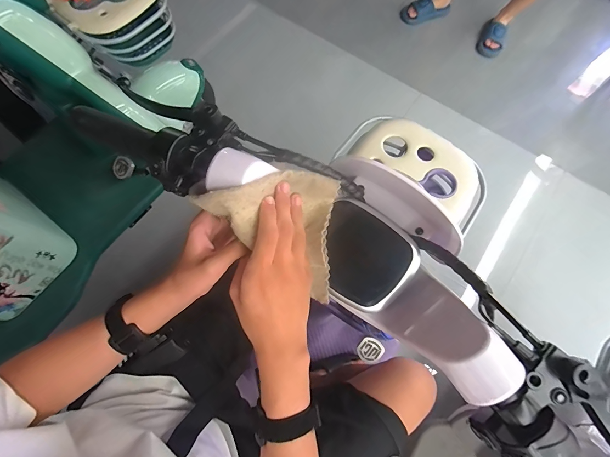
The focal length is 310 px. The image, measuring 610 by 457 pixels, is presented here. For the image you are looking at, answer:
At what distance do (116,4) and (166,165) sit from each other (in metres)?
0.934

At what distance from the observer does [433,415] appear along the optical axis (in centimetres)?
103.9

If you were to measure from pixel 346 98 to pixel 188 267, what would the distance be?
2.379 meters

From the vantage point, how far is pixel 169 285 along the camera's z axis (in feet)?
1.140

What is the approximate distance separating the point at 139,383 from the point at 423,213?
0.484 m

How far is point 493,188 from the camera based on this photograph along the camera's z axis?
5.970 feet

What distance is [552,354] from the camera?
0.256m

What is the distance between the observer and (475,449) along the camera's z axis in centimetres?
92.5

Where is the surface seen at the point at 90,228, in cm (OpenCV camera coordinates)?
(-80.4, -0.1, 114.6)

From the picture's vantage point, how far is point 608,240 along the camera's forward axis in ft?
4.940

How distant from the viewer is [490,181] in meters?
1.824

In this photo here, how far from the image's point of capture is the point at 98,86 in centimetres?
94.4

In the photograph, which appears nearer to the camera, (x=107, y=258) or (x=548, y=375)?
(x=548, y=375)

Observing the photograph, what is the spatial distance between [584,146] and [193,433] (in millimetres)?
2669

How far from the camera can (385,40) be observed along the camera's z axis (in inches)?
83.76

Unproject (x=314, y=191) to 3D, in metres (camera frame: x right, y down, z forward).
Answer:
(0.010, -0.042, 0.345)

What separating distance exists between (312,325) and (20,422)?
792 millimetres

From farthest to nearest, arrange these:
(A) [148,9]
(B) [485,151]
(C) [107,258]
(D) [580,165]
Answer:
(D) [580,165]
(B) [485,151]
(C) [107,258]
(A) [148,9]

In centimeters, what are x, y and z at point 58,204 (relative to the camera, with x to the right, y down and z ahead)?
(-91.9, -8.9, 114.0)

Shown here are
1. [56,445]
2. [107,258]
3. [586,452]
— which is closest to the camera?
[56,445]

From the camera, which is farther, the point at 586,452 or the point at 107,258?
the point at 107,258

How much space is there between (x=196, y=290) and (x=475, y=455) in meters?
1.053

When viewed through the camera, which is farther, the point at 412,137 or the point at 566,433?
the point at 412,137
